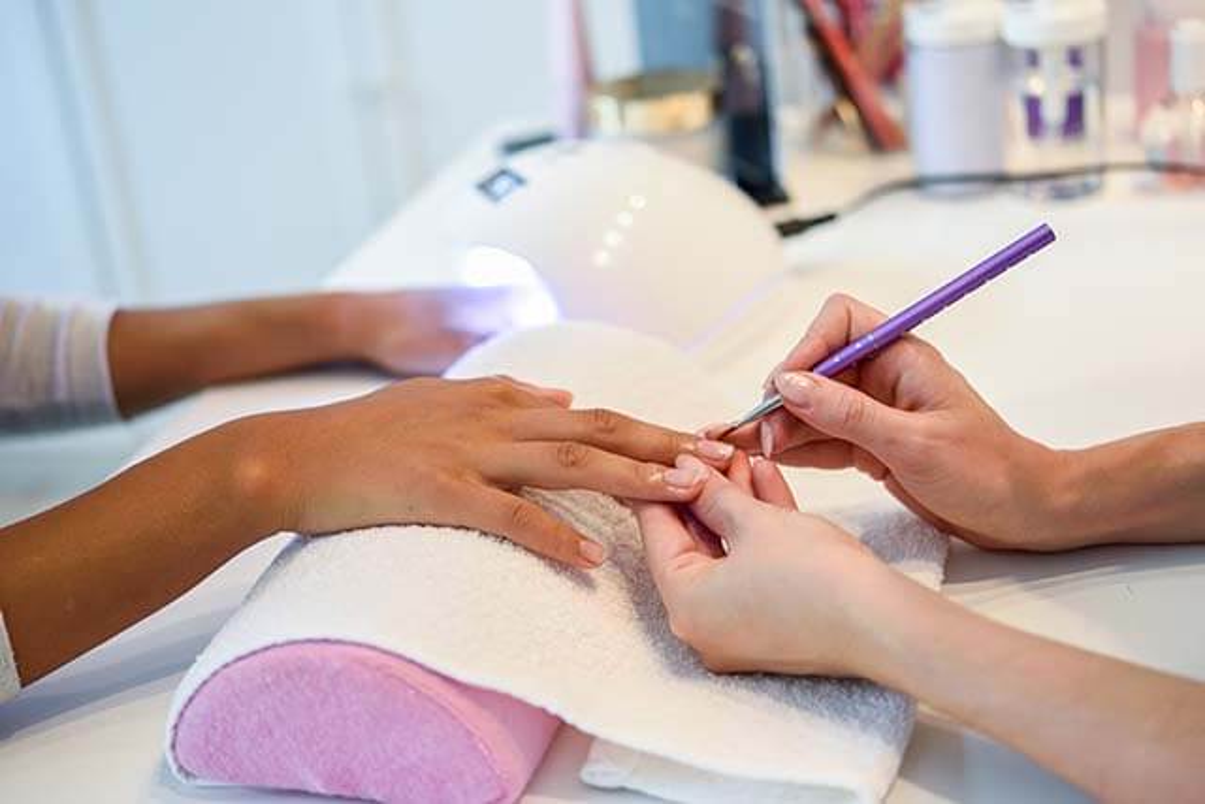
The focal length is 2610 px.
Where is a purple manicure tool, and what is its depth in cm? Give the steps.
Location: (912, 315)
Endpoints: (720, 435), (1051, 232)
Apparent size = √((1051 − 720)² + (435 − 232)²) = 388 px
True size ≈ 14.5 cm
Distance from the camera = focal length × true size ÷ apparent size = 2610 × 14.5 ÷ 388 = 97.5 cm
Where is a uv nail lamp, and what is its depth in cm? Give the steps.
Location: (614, 236)
Endpoints: (445, 217), (780, 262)
Apparent size = √((780 − 445)² + (262 − 217)²) = 338 px
True size ≈ 16.3 cm
Distance from the camera = focal length × true size ÷ apparent size = 2610 × 16.3 ÷ 338 = 125.9 cm
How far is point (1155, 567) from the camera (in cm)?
97.4
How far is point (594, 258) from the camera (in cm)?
123.0
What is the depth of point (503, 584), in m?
0.920
